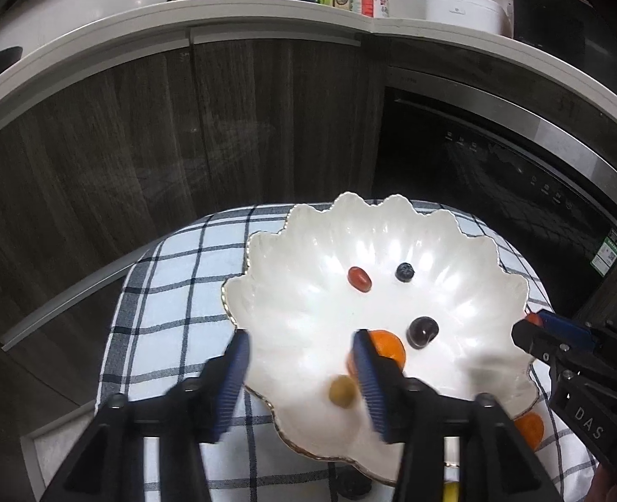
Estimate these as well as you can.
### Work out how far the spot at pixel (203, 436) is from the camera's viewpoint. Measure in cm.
6.0 centimeters

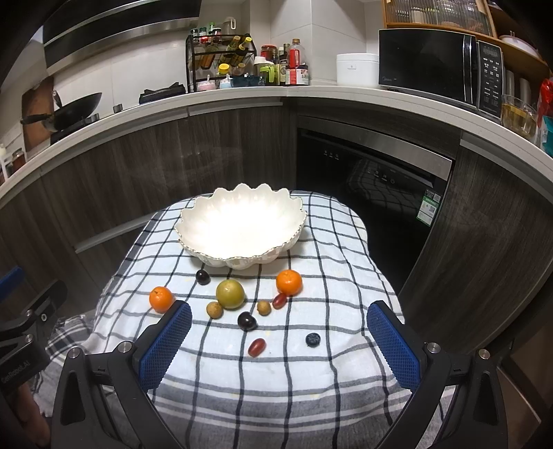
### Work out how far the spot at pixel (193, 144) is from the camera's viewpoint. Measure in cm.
63.1 centimeters

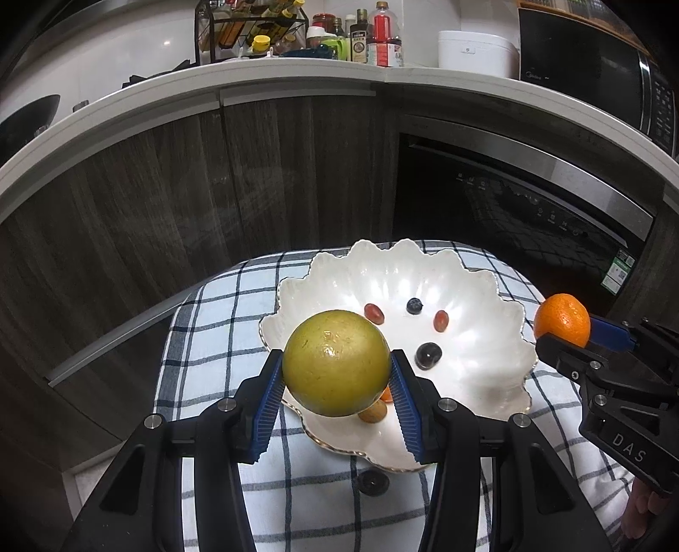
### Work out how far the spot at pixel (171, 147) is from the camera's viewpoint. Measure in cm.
30.0 centimeters

